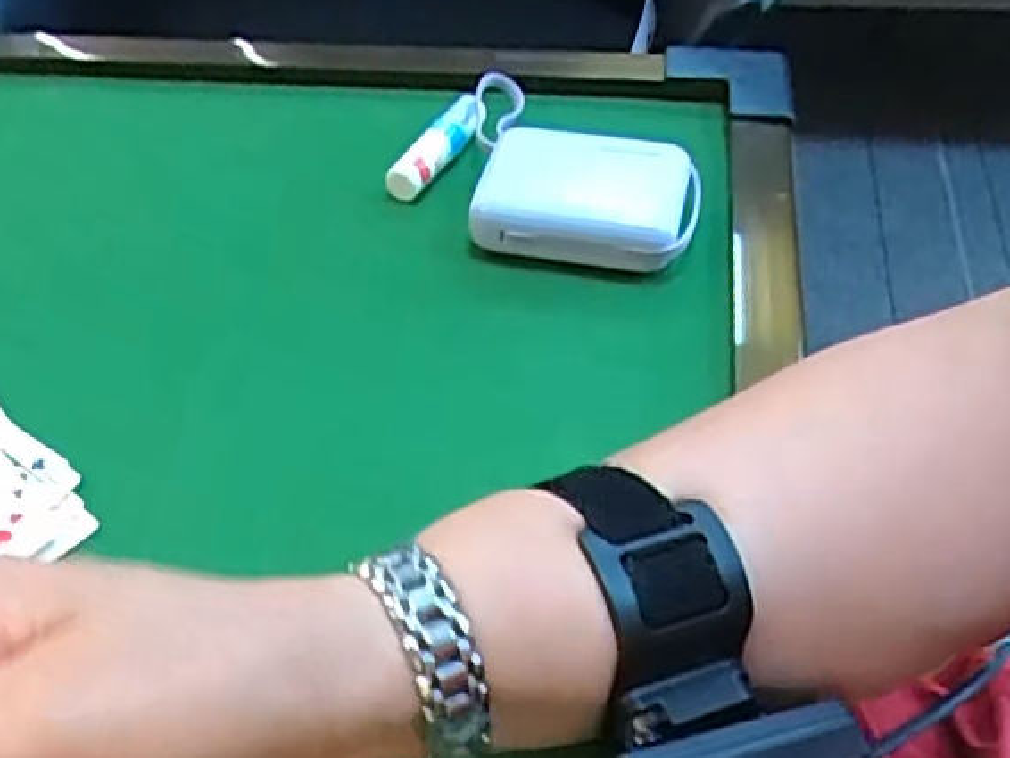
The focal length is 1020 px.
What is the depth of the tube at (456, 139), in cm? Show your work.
Edge pixels: (393, 199), (516, 81)
Actual size ≈ 7.7 cm
Size in pixels = √((516 - 393)² + (199 - 81)²) = 170 px
Depth = focal length · actual size / size in pixels = 1020 · 7.7 / 170 = 46.2 cm
